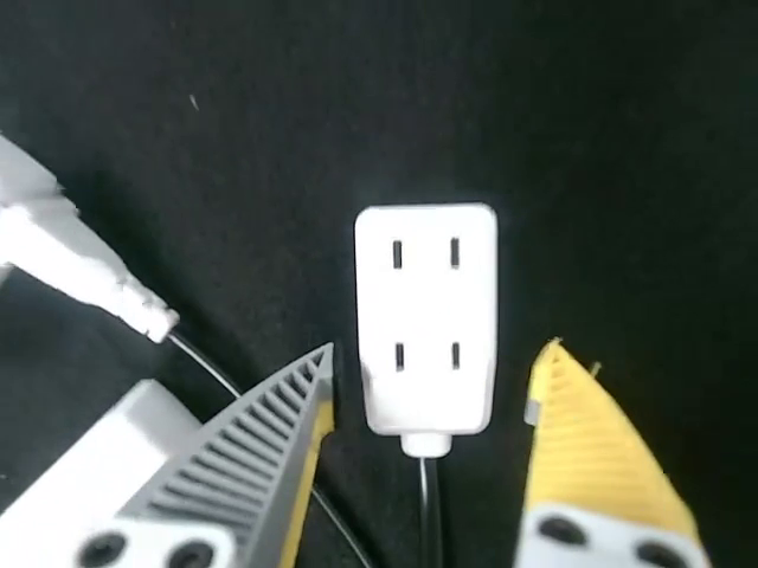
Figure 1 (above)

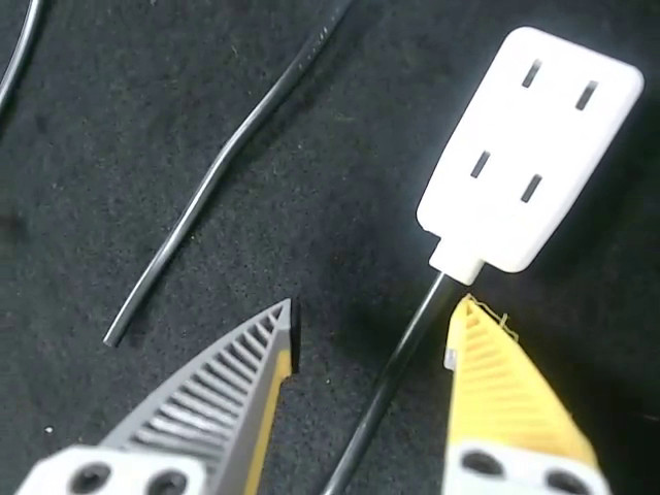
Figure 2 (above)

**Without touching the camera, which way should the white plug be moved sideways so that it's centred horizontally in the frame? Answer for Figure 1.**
right

